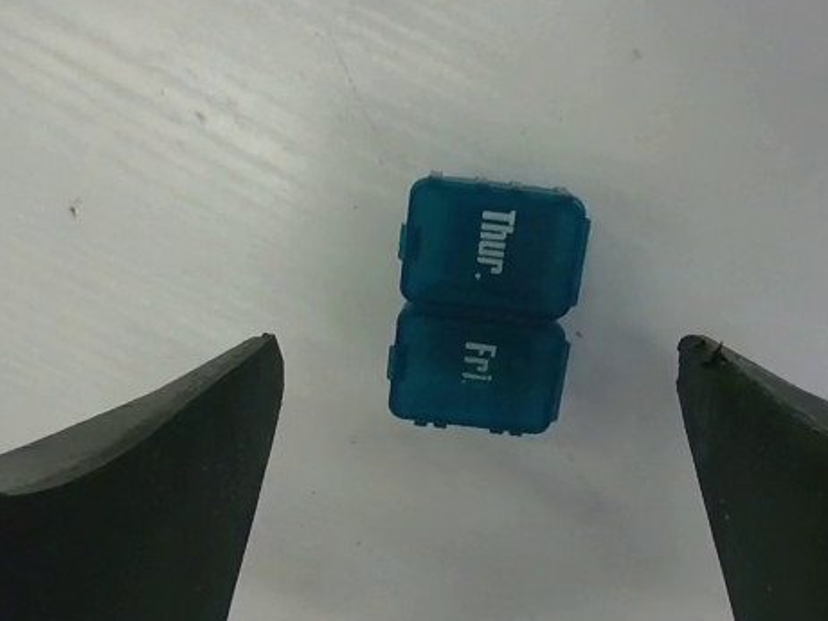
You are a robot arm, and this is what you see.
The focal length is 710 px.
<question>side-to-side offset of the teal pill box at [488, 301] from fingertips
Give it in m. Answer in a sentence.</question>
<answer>I'd say 0.002 m right.</answer>
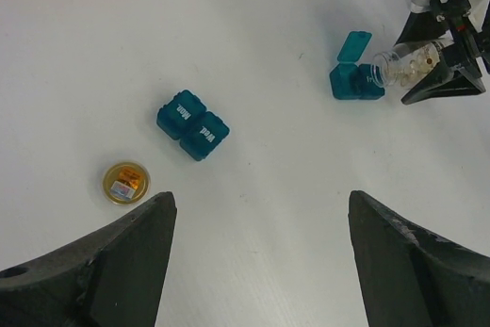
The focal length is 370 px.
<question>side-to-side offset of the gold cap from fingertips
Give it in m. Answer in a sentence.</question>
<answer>I'd say 0.111 m left.</answer>
